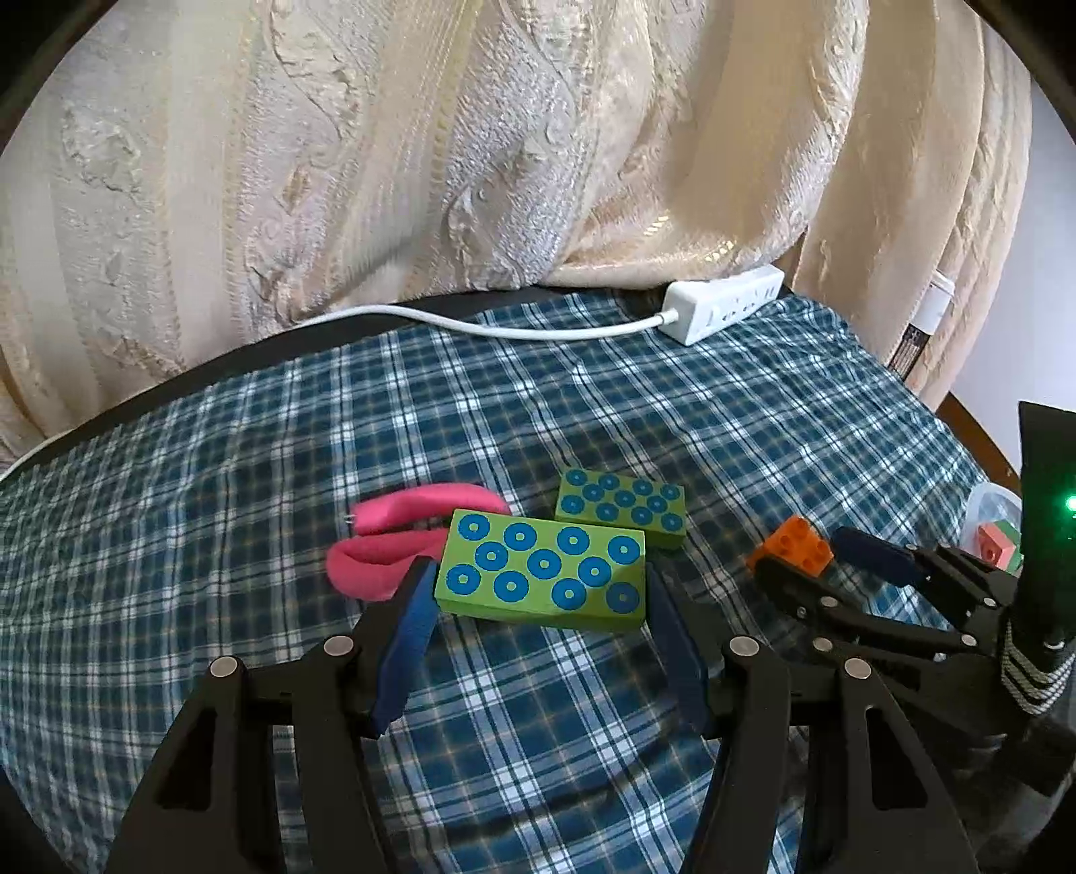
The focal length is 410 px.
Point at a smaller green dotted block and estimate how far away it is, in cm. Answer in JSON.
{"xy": [623, 505], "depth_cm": 18.3}
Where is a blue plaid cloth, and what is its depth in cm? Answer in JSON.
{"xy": [270, 471], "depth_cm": 20.0}
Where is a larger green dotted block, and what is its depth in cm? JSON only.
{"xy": [545, 572], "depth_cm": 11.4}
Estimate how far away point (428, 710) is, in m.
0.13
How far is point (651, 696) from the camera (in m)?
0.14
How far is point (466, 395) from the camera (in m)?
0.25
